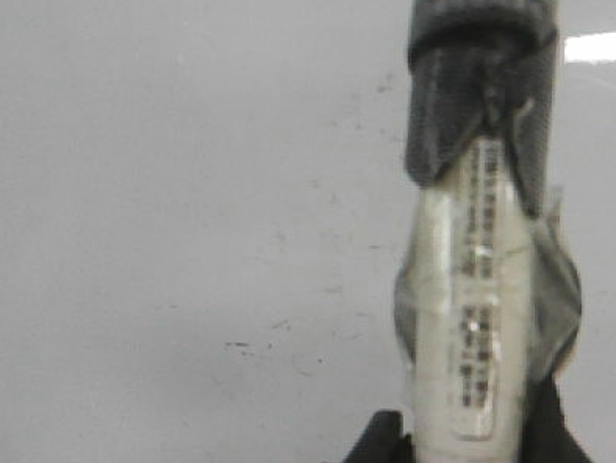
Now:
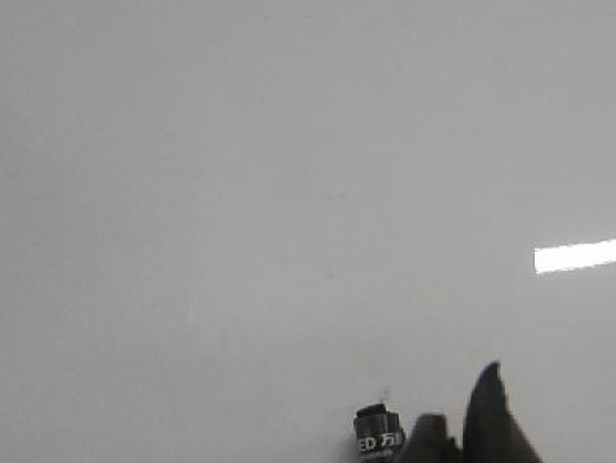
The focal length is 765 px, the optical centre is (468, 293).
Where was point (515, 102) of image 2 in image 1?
out of view
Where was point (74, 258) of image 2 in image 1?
out of view
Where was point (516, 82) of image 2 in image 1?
out of view
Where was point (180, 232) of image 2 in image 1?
out of view
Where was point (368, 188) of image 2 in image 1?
out of view
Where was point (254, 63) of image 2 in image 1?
out of view
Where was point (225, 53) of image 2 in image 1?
out of view
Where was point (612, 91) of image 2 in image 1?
out of view
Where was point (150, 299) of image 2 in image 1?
out of view
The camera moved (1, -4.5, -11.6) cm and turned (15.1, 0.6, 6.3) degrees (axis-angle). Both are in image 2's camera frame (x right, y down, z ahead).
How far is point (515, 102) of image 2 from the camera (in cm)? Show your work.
In image 1: out of view, so can't triangulate
Estimated depth ≈ 35.1 cm
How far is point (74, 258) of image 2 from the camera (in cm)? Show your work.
In image 1: out of view, so can't triangulate
Estimated depth ≈ 35.3 cm
